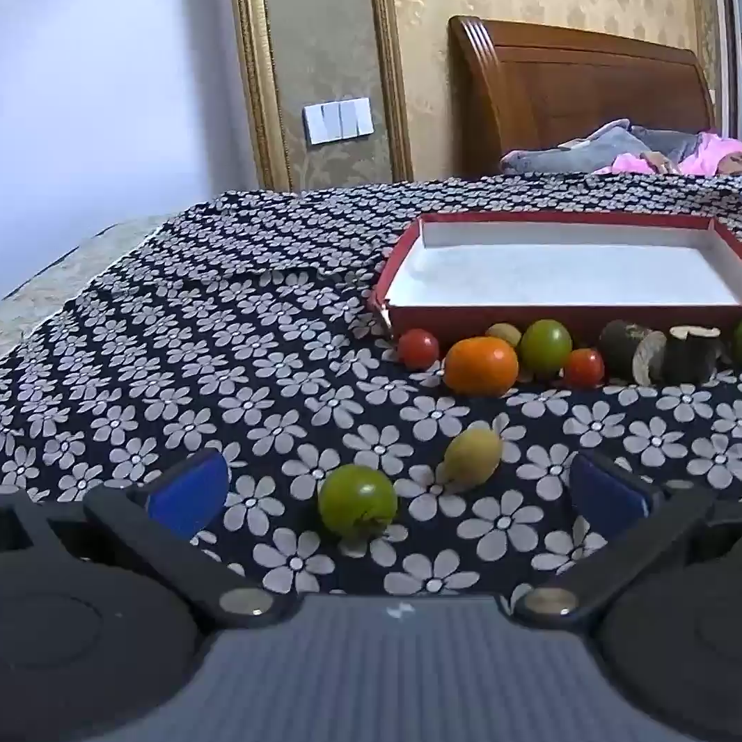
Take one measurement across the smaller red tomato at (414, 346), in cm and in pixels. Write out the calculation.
Physical span ≈ 2.8 cm
Edges: (403, 334), (432, 364)
Span in pixels = √((432 − 403)² + (364 − 334)²) = 42 px
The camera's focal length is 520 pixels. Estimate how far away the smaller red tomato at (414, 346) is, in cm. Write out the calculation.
Depth = focal length × physical span ÷ span in pixels = 520 × 2.8 ÷ 42 = 34.7 cm
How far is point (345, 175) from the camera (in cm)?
119.8
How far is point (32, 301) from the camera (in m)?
0.564
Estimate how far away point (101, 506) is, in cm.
7.9
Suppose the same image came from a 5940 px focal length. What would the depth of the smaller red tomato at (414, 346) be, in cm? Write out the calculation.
Depth = focal length × physical span ÷ span in pixels = 5940 × 2.8 ÷ 42 = 396.0 cm
